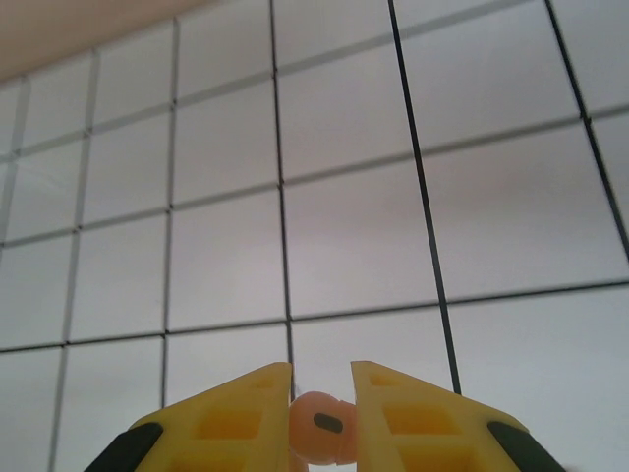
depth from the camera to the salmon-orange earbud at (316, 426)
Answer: Roughly 8.9 cm from the viewpoint.
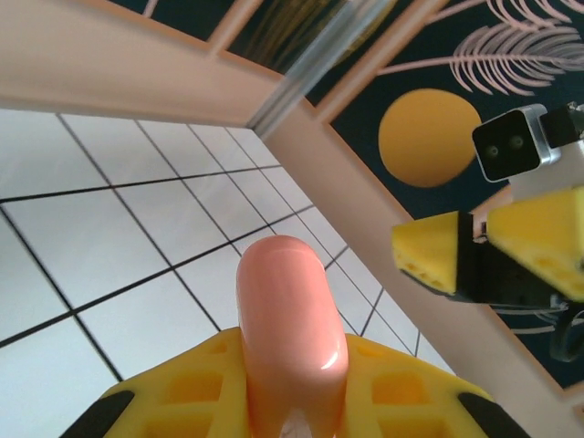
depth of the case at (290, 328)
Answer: Roughly 6.7 cm from the viewpoint.
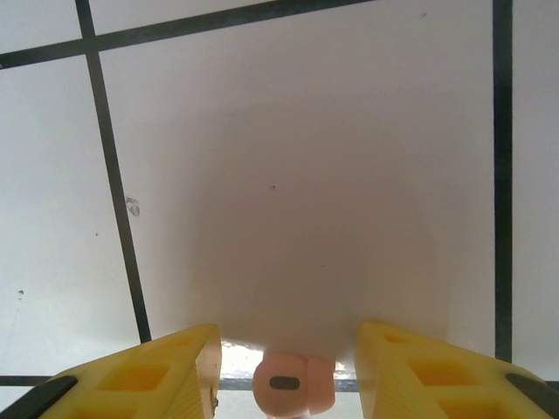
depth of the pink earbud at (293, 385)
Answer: Roughly 8.7 cm from the viewpoint.
